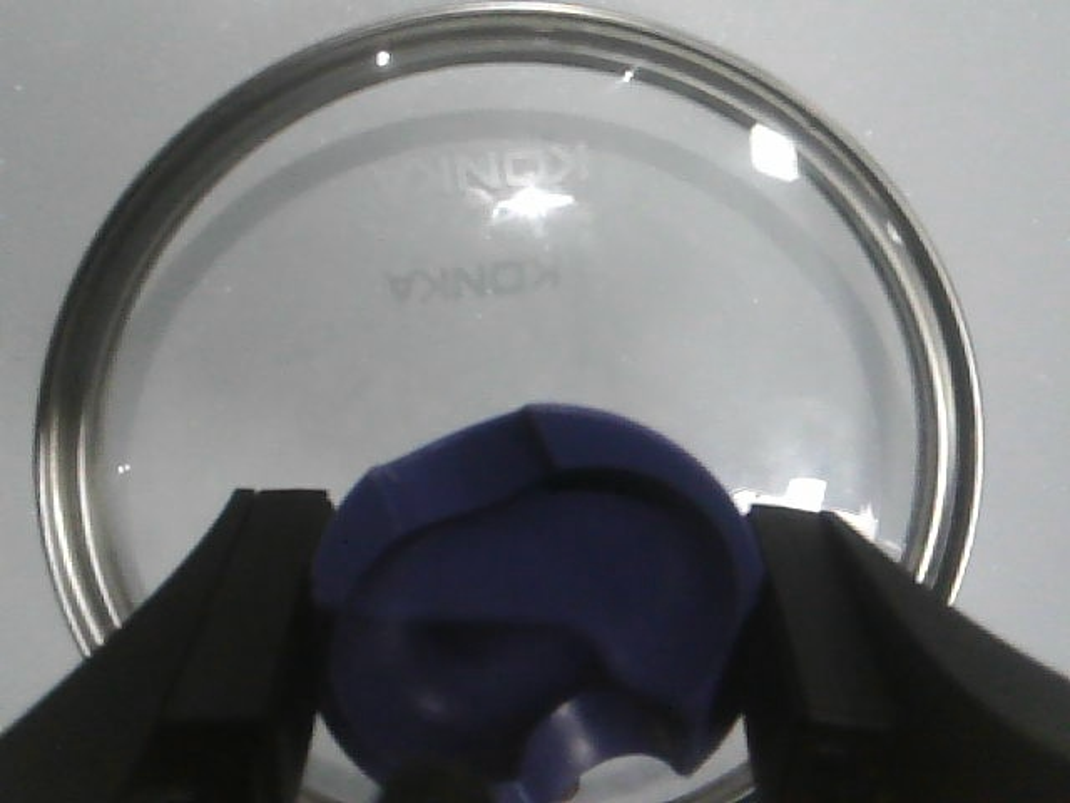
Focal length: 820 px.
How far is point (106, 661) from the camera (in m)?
0.075
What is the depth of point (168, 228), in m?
0.158
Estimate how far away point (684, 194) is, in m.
0.162
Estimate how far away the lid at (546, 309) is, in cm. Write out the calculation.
Actual size ≈ 17.1 cm
Endpoints: (54, 341), (945, 284)
Size in pixels = √((945 - 54)² + (341 - 284)²) = 893 px
Distance from the camera = focal length · actual size / size in pixels = 820 · 17.1 / 893 = 15.7 cm
